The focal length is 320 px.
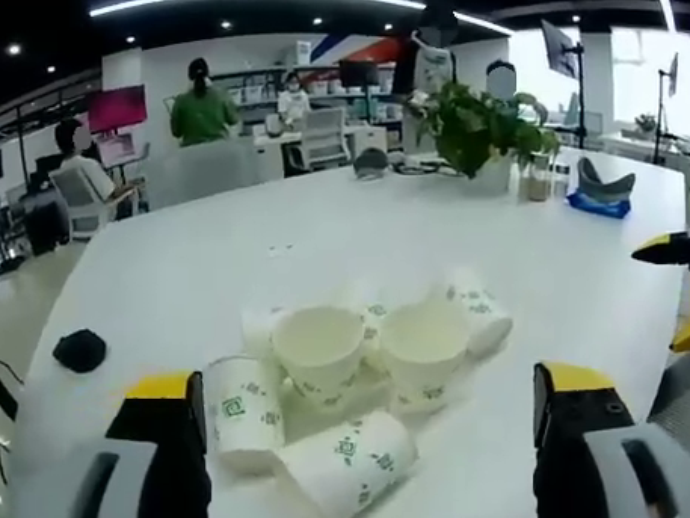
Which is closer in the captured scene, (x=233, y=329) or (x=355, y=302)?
(x=355, y=302)

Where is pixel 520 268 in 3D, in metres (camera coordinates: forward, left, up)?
(0.442, -0.269, -0.020)

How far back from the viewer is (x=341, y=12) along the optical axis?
428.7cm

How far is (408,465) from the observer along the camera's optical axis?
18.2 cm

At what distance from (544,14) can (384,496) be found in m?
6.23

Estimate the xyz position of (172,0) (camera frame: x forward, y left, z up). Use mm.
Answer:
(2639, 2331, 3191)

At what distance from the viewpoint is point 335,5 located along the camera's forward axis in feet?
13.04

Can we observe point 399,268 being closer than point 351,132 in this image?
Yes

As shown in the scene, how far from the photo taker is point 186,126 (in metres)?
1.97

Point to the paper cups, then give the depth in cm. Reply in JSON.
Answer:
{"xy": [325, 375], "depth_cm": 22.9}

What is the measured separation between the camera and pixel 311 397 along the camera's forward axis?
9.73 inches

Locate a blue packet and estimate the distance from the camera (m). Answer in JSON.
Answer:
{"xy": [598, 206], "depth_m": 0.569}

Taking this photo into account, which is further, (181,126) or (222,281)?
(181,126)

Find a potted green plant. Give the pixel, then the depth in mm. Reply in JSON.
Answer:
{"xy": [482, 133], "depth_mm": 677}

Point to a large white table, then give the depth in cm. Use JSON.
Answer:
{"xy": [586, 269], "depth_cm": 40.0}

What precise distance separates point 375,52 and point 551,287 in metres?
6.38

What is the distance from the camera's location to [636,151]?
200.2cm

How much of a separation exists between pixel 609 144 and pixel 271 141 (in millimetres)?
3410

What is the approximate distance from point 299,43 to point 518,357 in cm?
561.8

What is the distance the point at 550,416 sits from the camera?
7.2 cm

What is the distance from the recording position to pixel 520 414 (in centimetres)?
22.7
